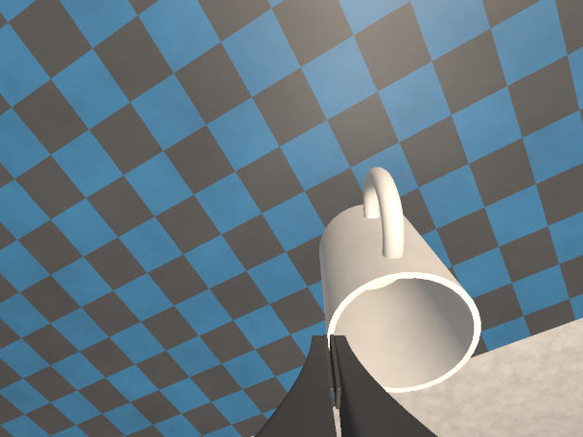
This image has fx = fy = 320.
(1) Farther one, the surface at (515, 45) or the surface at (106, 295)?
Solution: surface at (106, 295)
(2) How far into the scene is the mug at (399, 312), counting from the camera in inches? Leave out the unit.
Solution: 8.4
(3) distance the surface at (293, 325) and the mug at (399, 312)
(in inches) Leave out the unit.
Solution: 3.6
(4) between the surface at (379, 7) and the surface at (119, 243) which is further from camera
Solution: surface at (119, 243)
